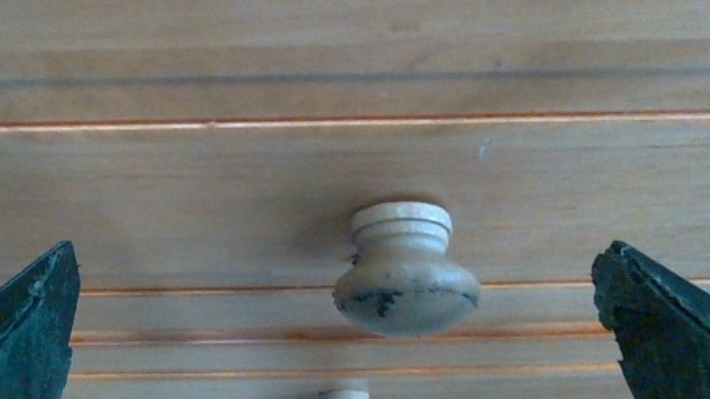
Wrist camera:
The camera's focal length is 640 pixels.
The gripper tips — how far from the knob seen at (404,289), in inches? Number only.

0.5

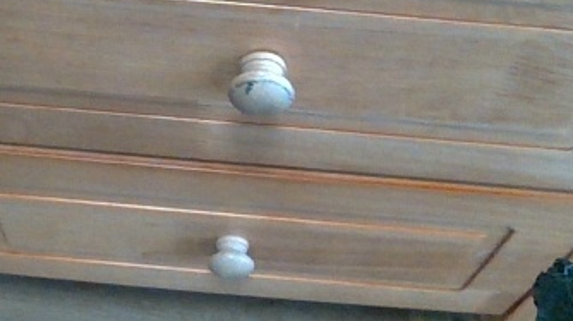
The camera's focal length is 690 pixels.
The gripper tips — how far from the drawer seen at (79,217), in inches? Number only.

11.4

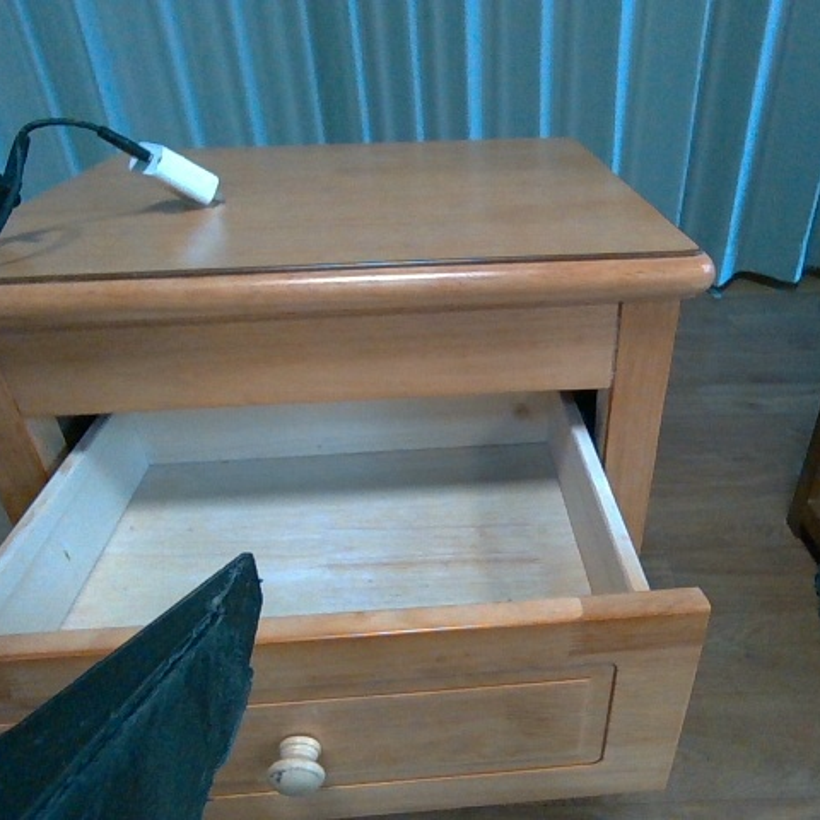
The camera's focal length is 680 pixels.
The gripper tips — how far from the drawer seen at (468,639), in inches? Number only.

7.8

